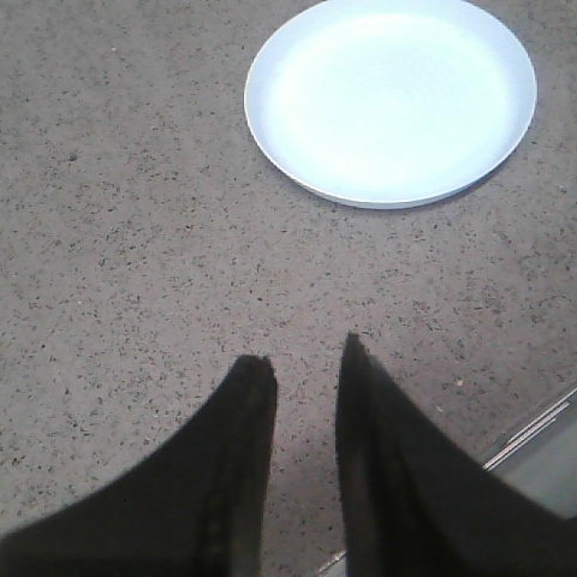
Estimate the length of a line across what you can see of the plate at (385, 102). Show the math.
Actual size ≈ 18.2 cm
Edges: (244, 104), (534, 104)
Apparent size = 534 − 244 = 290 px
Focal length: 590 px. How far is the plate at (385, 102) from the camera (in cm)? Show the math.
Distance from the camera = focal length × actual size ÷ apparent size = 590 × 18.2 ÷ 290 = 37.0 cm
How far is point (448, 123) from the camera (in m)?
0.37
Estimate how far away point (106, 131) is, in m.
0.41
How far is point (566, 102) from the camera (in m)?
0.37
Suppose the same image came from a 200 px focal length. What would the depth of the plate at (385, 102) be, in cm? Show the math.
Distance from the camera = focal length × actual size ÷ apparent size = 200 × 18.2 ÷ 290 = 12.6 cm
